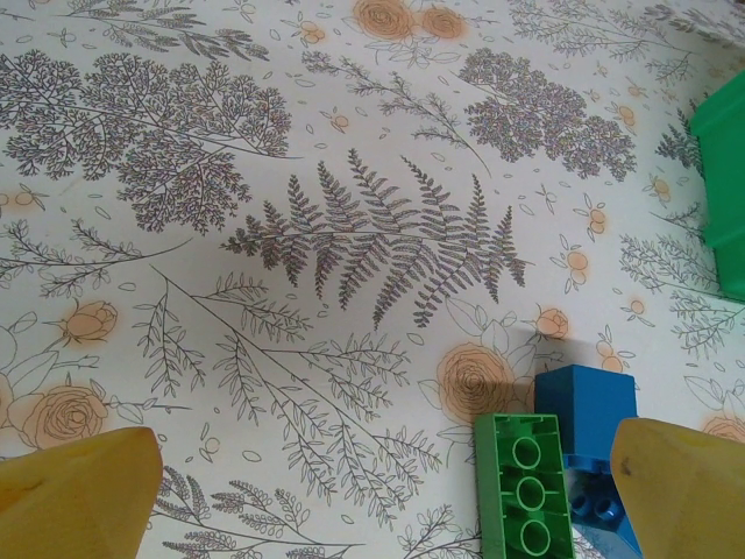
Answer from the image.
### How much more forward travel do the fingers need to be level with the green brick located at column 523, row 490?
0.065 meters

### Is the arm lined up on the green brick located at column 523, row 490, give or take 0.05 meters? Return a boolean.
false

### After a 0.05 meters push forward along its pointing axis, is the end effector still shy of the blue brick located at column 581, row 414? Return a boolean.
true

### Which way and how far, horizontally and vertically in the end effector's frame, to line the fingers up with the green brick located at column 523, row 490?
right 0.061 meters, down 0.094 meters

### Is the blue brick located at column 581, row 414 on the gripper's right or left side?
right

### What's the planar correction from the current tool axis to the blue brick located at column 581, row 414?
right 0.085 meters, down 0.064 meters

